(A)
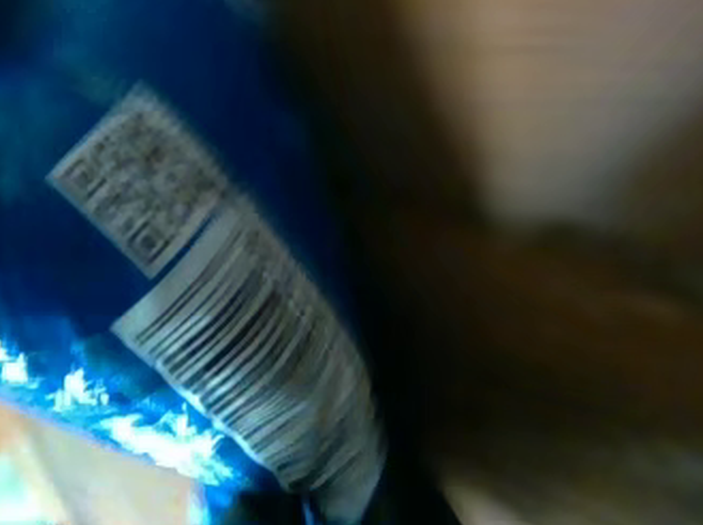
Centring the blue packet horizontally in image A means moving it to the right.
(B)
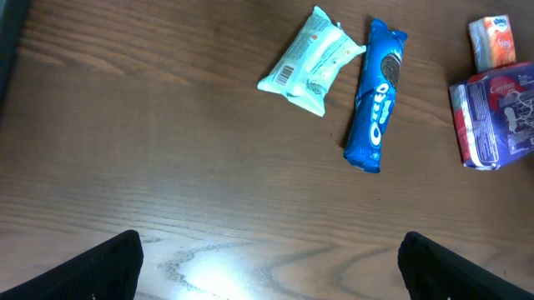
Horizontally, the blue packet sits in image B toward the right.
